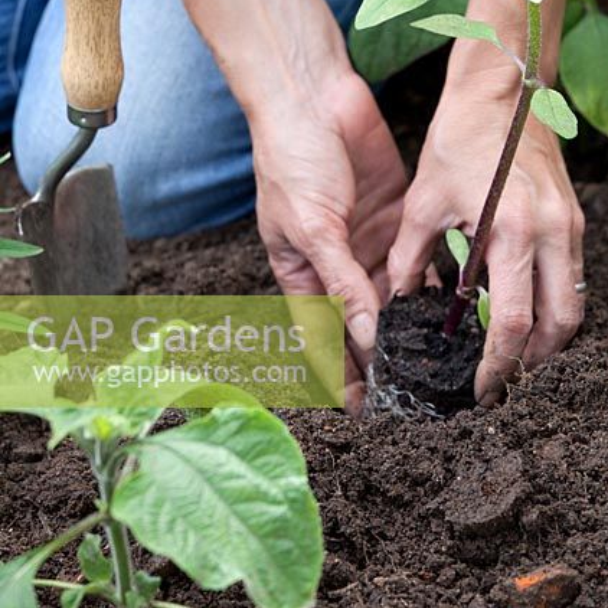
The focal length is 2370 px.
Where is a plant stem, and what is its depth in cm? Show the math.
Pixel: (499, 173)
Edges: (450, 337), (536, 3)
Size in pixels = √((536 - 450)² + (337 - 3)²) = 345 px
Physical size ≈ 18.2 cm
Depth = focal length × physical size / size in pixels = 2370 × 18.2 / 345 = 125.0 cm
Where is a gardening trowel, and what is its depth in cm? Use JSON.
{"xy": [87, 90], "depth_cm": 132.1}
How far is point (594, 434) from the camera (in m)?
1.232
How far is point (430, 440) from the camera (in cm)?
123.8
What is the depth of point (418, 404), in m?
1.301
